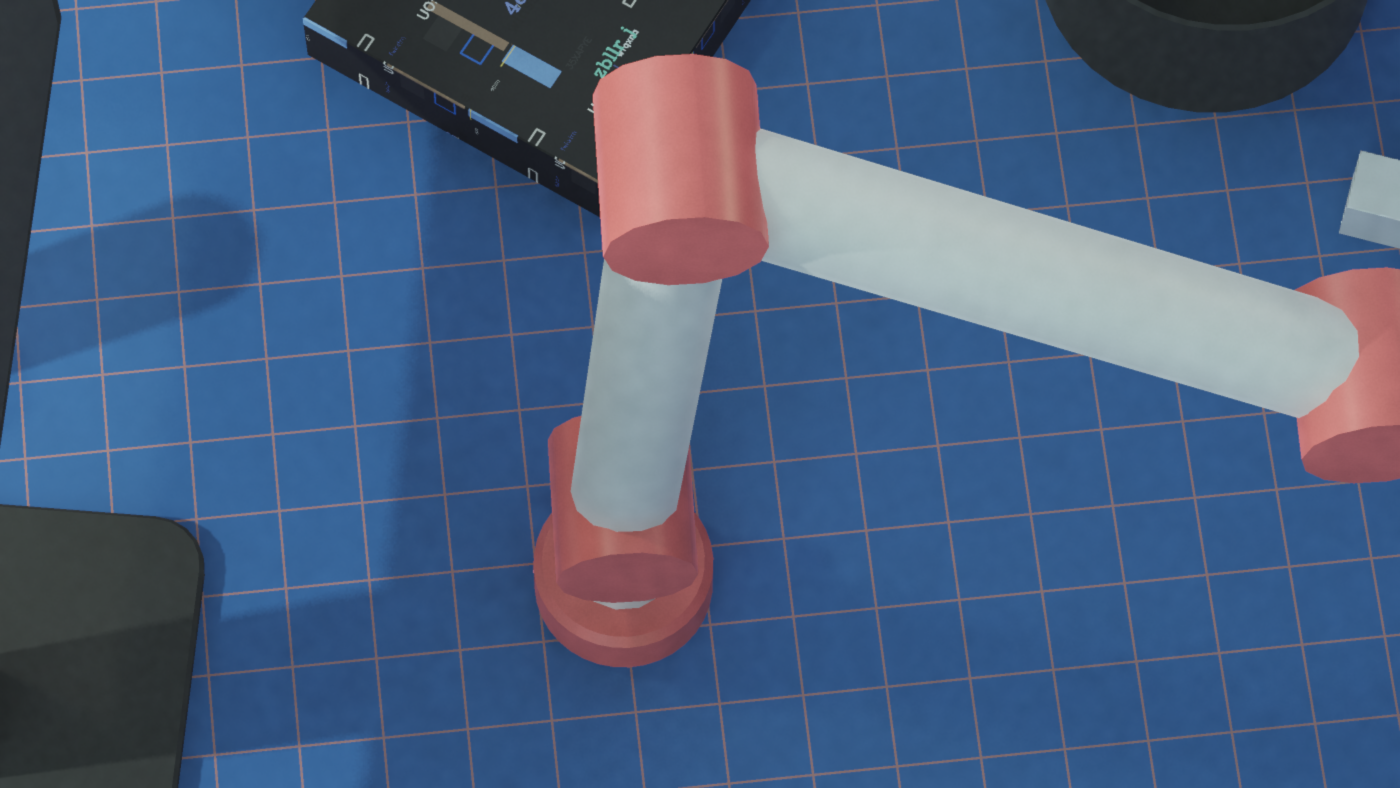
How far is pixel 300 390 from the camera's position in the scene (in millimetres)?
2450

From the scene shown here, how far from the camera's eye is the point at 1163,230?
2.487 m

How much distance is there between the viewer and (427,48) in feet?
8.118

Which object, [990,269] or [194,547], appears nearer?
[990,269]

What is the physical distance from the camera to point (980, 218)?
201.3 centimetres

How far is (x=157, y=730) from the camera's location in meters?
2.374

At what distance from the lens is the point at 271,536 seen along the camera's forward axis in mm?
2421

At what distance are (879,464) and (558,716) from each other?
7.79 inches

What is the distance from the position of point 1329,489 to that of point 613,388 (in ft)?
1.475

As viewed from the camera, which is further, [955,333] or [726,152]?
[955,333]

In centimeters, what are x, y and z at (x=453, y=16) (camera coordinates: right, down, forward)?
(-11.9, -18.3, 248.1)

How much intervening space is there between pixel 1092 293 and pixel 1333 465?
143mm

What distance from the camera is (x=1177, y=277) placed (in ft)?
6.711

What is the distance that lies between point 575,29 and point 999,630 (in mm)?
358

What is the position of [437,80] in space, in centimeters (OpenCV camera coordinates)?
(-12.7, -15.1, 246.8)

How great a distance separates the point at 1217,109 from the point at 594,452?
1.473ft

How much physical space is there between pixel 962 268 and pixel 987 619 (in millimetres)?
431

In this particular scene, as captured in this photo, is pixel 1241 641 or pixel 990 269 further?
pixel 1241 641

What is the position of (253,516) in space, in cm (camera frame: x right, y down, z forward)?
(-21.2, 5.8, 242.5)

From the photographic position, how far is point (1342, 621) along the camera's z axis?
94.90 inches

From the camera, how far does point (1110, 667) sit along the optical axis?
7.876 ft
